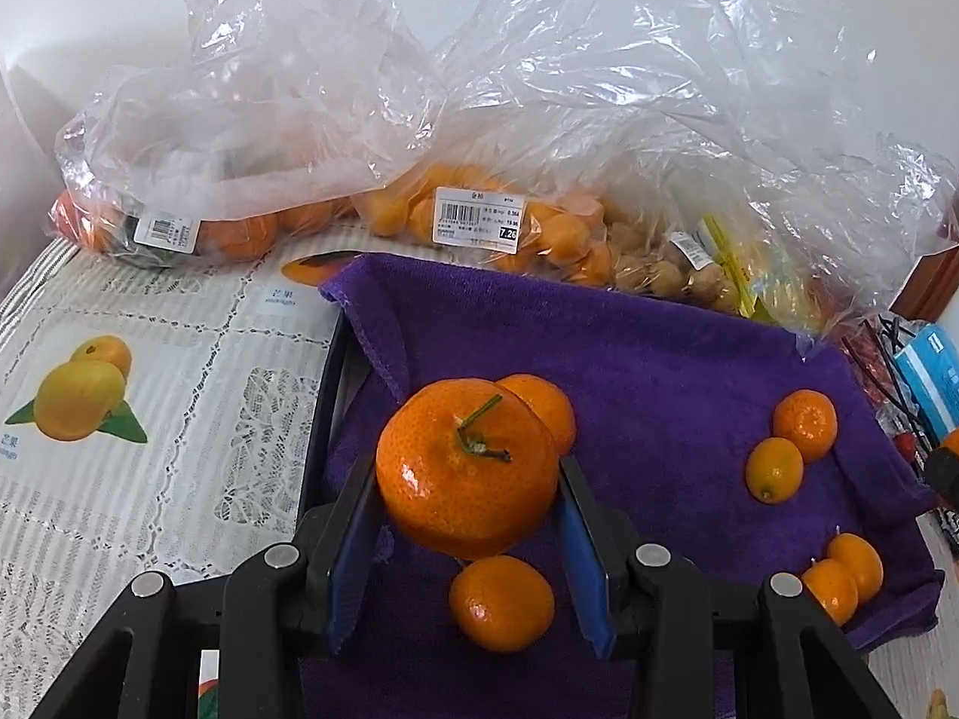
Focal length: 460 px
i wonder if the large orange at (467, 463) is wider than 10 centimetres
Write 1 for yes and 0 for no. 0
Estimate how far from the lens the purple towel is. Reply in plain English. In this image, the depth of the purple towel is roughly 11.3 centimetres.
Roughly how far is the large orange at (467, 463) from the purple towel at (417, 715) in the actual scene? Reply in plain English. The 3D distance between the large orange at (467, 463) and the purple towel at (417, 715) comes to 9.6 centimetres.
